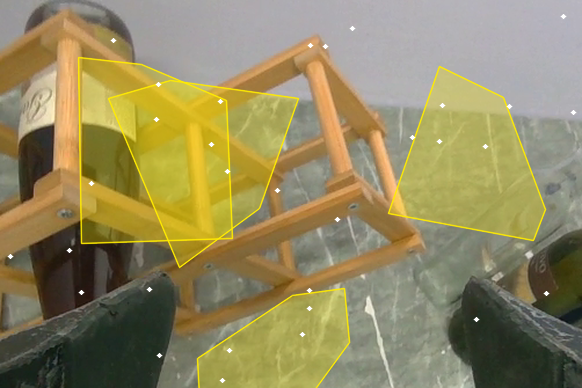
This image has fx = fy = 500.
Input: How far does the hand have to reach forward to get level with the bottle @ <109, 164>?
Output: approximately 5.9 inches
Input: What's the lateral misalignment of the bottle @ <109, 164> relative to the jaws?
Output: left 5.5 inches
